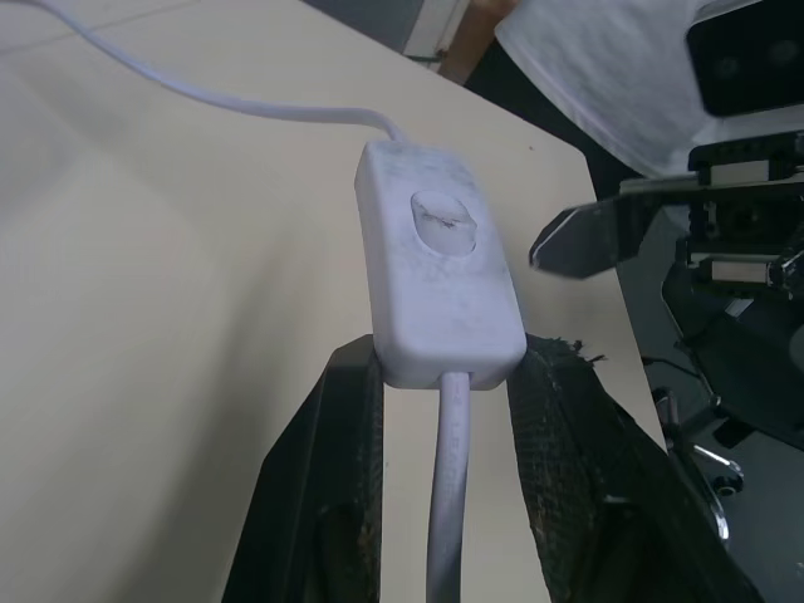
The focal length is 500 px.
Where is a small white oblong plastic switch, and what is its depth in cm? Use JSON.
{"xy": [445, 310], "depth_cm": 8.7}
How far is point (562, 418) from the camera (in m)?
0.069
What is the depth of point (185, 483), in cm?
15.4
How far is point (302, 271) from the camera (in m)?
0.245
